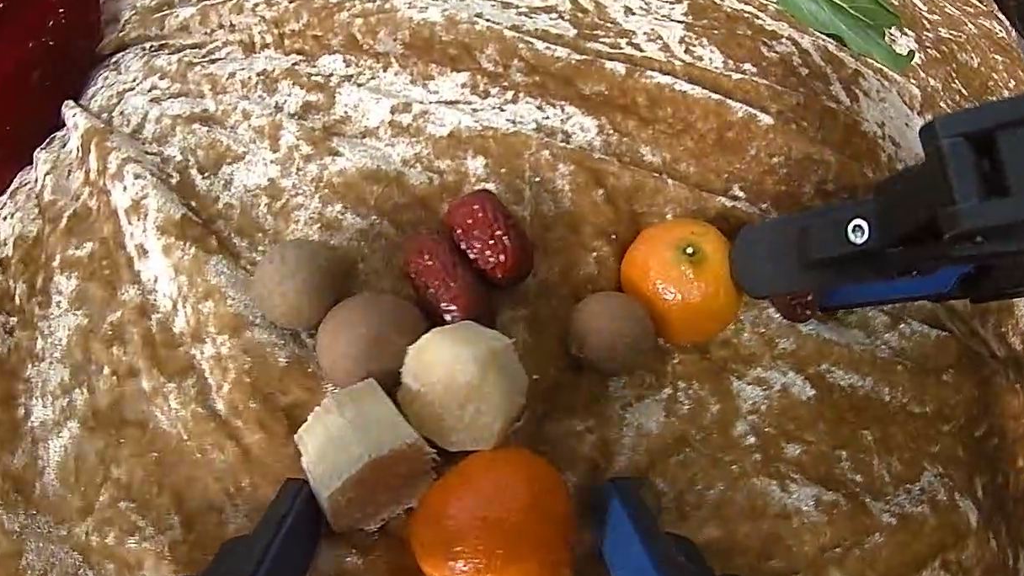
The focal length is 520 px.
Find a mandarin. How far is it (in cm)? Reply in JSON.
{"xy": [493, 529], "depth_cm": 9.4}
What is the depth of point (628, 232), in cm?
14.0
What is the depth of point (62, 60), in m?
0.147
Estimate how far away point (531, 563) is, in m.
0.094
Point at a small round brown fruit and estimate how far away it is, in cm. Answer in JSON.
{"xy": [610, 328], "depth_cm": 12.1}
